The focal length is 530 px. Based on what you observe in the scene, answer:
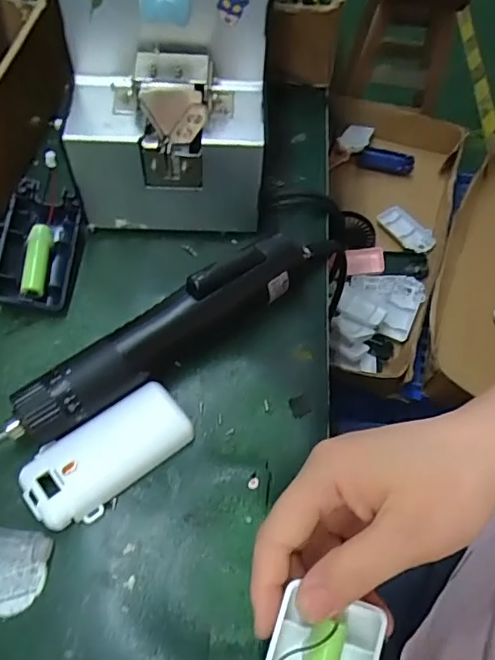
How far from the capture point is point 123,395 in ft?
0.983

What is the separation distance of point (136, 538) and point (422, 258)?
25.86 inches

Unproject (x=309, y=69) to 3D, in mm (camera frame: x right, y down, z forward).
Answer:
(54, -227, 482)

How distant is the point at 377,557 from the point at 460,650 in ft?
0.534

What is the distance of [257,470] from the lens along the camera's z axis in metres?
0.288

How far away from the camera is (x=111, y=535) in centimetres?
27.2

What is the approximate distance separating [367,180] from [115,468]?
76.6 centimetres

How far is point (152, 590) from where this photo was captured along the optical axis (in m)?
0.258

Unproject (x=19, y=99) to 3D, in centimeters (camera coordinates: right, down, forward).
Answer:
(-18.0, -18.1, 43.2)

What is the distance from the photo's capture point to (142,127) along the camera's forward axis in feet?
1.070

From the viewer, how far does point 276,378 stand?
12.86 inches

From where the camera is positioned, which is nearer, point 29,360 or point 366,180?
point 29,360

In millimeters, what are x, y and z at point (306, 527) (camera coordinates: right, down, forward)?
(26, 87, 225)

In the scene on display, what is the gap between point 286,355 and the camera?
33.6 centimetres

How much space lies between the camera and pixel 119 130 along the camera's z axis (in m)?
0.326

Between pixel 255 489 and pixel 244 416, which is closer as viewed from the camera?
pixel 255 489

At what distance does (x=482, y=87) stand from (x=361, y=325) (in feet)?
4.820

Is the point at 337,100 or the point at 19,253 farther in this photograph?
the point at 337,100

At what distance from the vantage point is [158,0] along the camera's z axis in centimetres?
30.6

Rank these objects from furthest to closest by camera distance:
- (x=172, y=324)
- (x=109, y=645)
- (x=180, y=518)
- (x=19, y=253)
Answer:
1. (x=19, y=253)
2. (x=172, y=324)
3. (x=180, y=518)
4. (x=109, y=645)

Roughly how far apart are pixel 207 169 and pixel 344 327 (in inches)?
15.03

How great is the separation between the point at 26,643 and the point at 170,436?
4.75 inches

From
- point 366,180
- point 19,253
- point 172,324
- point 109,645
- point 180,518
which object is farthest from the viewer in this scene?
point 366,180
